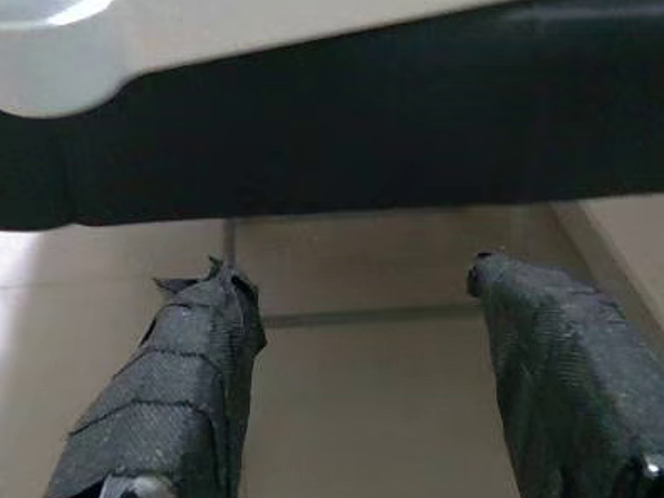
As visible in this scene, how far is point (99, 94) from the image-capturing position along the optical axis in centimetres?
23.8

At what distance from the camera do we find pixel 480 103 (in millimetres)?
320

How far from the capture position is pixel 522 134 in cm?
33.2

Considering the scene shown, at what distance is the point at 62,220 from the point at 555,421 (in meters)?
0.30

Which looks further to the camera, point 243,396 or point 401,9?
point 401,9

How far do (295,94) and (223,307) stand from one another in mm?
233

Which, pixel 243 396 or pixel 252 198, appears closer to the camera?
pixel 243 396

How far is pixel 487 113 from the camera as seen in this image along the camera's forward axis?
323 mm

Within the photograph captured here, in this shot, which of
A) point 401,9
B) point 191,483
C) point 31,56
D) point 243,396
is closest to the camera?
point 191,483

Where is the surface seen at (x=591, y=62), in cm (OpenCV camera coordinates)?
(11.9, -8.5, 31.0)

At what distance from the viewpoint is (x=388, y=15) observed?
0.936 ft

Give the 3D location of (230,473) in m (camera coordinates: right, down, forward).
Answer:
(-0.012, 0.026, 0.078)

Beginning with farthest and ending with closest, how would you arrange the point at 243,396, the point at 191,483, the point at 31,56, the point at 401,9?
the point at 401,9 → the point at 31,56 → the point at 243,396 → the point at 191,483

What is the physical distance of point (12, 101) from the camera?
23.2 centimetres

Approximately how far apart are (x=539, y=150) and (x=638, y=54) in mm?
61

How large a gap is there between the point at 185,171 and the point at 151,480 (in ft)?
0.89

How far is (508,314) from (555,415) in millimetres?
18

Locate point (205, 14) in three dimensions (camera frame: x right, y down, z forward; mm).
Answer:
(-47, -87, 249)

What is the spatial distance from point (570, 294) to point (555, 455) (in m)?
0.02

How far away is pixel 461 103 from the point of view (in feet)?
1.05

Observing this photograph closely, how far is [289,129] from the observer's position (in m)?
0.32

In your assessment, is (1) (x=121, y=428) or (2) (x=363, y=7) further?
(2) (x=363, y=7)

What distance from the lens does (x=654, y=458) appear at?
0.197ft
